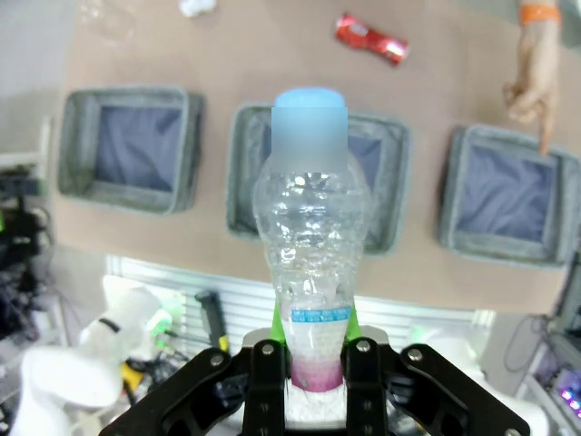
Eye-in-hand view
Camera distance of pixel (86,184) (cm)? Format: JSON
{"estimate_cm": 62.6}
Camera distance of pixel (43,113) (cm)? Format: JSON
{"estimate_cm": 153.1}
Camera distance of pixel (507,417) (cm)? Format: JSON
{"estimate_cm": 7.0}
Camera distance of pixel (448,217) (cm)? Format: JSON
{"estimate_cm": 51.4}
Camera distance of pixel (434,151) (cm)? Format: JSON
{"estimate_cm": 55.3}
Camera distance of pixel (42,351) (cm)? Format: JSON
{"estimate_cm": 48.2}
